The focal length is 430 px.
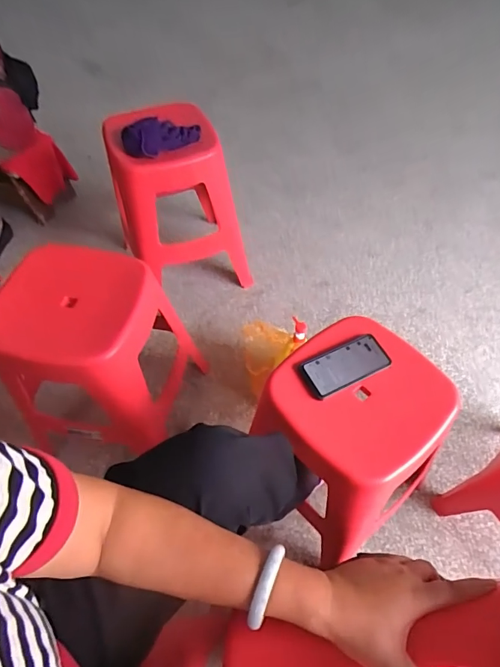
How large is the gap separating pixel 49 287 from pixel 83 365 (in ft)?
0.76

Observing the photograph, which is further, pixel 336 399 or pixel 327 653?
pixel 336 399

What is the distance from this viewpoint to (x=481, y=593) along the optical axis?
0.37 meters

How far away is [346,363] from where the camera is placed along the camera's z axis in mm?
758

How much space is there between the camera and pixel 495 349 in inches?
51.05

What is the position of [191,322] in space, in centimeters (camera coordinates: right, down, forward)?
(-18.7, -3.1, 141.3)

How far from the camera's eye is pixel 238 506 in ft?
1.51

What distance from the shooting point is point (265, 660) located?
0.37 m

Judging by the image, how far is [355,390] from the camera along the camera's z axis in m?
0.75

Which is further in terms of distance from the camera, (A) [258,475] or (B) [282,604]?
(A) [258,475]

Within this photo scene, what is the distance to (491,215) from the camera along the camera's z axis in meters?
1.66

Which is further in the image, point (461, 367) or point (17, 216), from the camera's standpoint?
point (17, 216)

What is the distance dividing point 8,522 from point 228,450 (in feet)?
0.75

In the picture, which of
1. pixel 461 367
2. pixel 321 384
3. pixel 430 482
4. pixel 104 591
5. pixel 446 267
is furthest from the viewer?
pixel 446 267

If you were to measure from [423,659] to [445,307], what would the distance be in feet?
4.03

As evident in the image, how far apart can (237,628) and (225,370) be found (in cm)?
92.5

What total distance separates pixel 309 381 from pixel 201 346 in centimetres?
65.5

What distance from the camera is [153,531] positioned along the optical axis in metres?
0.37

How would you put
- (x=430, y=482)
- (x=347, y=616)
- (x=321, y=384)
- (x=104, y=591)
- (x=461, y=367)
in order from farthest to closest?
(x=461, y=367) > (x=430, y=482) > (x=321, y=384) > (x=104, y=591) > (x=347, y=616)

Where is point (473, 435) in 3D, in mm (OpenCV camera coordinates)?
(632, 288, 1141)

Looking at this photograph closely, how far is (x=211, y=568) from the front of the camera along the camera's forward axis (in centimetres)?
36.4

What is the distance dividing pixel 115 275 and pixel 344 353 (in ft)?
1.61

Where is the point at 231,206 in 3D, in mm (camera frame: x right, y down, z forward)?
(-52, -370, 1324)
